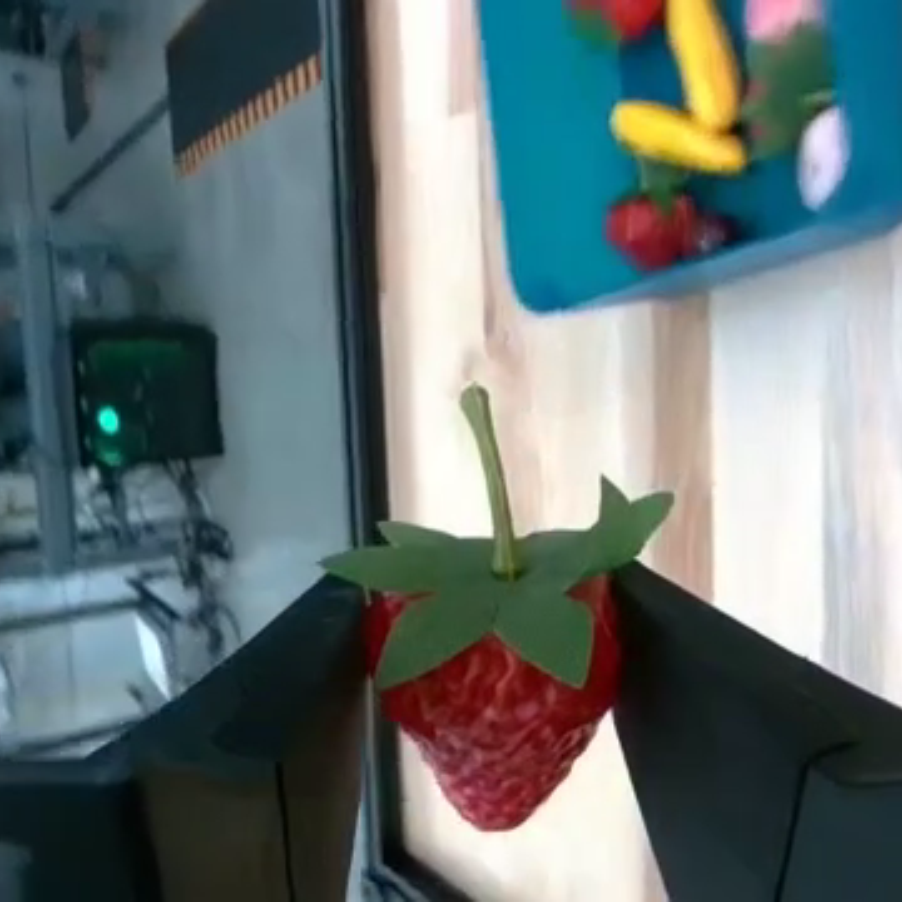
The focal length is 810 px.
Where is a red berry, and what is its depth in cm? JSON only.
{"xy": [497, 725], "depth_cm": 9.0}
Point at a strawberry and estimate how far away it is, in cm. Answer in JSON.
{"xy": [492, 617], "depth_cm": 9.1}
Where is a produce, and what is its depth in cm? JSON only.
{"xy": [715, 71], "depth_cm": 28.3}
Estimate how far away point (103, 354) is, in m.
2.74
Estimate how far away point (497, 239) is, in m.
0.40
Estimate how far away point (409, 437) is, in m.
0.48
